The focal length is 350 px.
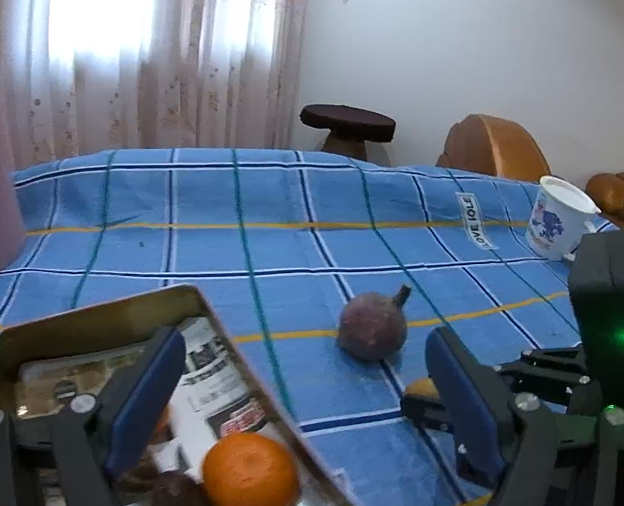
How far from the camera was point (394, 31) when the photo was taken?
205.8 centimetres

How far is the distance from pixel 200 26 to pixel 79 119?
0.68 metres

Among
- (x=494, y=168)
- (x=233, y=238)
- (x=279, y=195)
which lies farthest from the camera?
(x=494, y=168)

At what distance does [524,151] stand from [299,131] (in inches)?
64.85

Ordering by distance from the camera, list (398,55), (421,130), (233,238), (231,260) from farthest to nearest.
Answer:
1. (421,130)
2. (398,55)
3. (233,238)
4. (231,260)

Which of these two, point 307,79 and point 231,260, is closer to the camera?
point 231,260

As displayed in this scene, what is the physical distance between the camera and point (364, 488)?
0.16 meters

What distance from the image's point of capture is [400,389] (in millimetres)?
226

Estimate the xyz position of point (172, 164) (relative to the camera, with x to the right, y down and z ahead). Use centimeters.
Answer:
(-16.3, -10.2, 37.5)

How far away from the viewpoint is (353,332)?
0.761 ft

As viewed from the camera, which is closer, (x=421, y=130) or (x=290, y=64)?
(x=290, y=64)

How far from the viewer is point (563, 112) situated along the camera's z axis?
193.3cm

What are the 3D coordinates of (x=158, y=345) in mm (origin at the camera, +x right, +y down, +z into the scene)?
(-47, 29, 97)

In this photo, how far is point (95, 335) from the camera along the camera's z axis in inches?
7.75

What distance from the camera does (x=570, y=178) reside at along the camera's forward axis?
212.7 centimetres

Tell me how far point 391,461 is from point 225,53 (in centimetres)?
179.3

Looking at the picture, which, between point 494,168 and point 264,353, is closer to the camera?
point 264,353

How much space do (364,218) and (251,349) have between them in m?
0.23

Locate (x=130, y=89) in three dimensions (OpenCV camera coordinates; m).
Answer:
(-0.656, -0.588, 1.039)

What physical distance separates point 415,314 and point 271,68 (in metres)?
2.06

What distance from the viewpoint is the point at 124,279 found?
0.914ft

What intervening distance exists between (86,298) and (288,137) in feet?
7.80

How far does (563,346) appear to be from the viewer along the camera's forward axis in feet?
0.87
